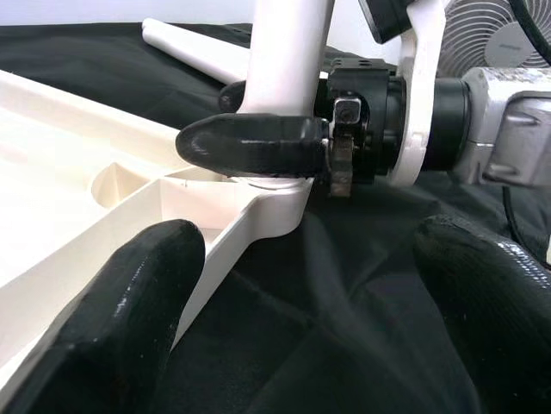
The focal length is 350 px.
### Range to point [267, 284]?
7 inches

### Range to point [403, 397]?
6 inches

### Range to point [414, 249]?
4 inches

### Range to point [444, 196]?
11 inches

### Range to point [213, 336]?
6 inches

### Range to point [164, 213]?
7 inches

